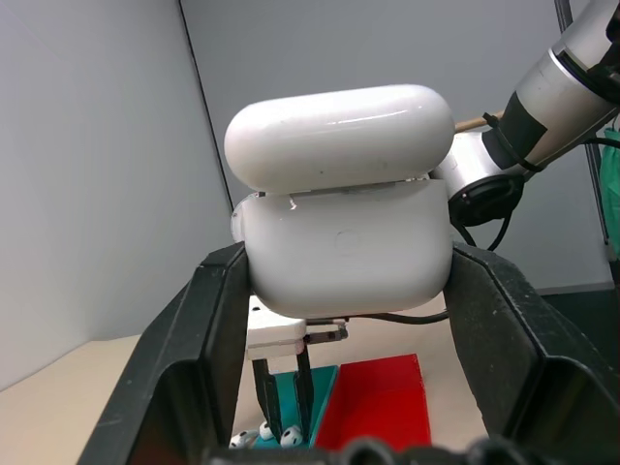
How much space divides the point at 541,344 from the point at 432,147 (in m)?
0.042

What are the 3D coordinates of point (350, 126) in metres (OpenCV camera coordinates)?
(0.008, -0.022, 0.076)

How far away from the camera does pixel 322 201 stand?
88 millimetres

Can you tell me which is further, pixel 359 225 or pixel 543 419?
pixel 359 225

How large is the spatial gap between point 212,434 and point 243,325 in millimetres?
27

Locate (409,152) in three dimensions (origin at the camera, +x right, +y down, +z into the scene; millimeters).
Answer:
(20, -17, 79)

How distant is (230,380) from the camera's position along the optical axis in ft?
0.245

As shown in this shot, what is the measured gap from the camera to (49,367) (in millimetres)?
766

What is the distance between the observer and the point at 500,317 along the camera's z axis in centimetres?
6.8

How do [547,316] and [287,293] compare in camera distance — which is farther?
[287,293]

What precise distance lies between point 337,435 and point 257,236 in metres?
0.262

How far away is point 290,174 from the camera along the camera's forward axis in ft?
0.265

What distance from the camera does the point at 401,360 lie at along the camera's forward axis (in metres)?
0.329

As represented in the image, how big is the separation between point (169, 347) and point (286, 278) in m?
0.032

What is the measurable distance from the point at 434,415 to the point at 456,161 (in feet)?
0.699

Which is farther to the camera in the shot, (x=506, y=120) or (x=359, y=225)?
(x=506, y=120)

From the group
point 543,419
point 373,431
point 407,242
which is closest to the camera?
point 543,419

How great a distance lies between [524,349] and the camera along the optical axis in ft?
0.202

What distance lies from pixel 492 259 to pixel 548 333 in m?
0.023

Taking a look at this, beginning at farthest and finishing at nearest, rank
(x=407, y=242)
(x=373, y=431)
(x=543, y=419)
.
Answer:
1. (x=373, y=431)
2. (x=407, y=242)
3. (x=543, y=419)

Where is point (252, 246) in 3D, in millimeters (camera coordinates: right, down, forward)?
(-14, 3, 91)

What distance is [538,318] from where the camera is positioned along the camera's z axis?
0.063 metres

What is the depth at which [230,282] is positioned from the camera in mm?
81
